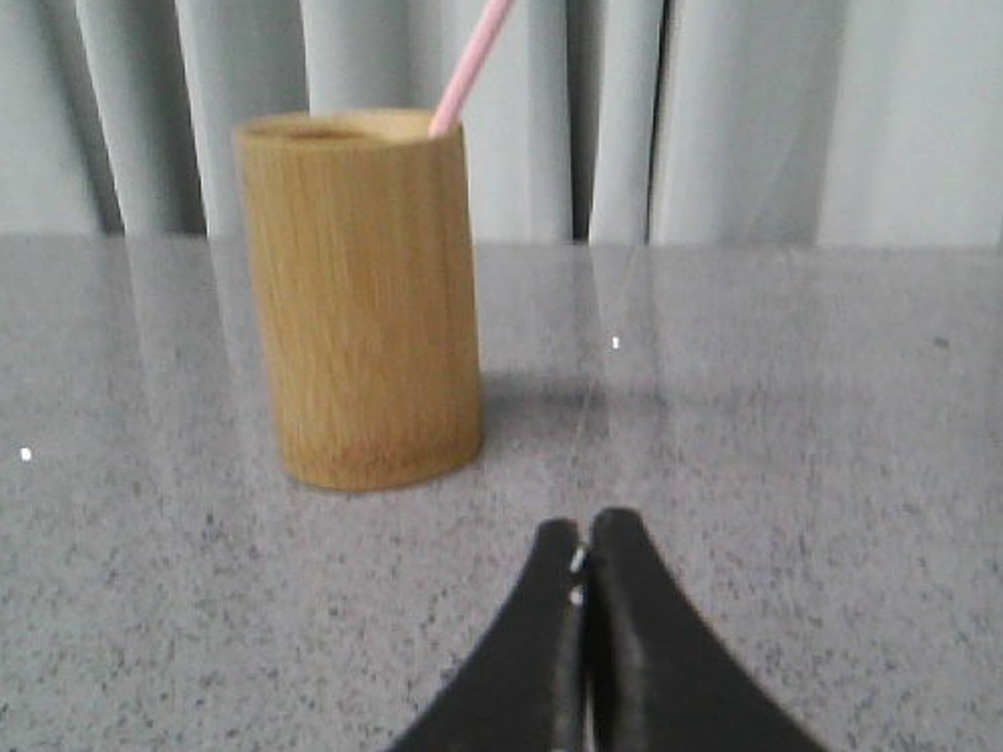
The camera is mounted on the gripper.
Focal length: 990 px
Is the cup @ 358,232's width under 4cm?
no
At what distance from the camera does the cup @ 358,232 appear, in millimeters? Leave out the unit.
322
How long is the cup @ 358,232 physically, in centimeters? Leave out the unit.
14.6
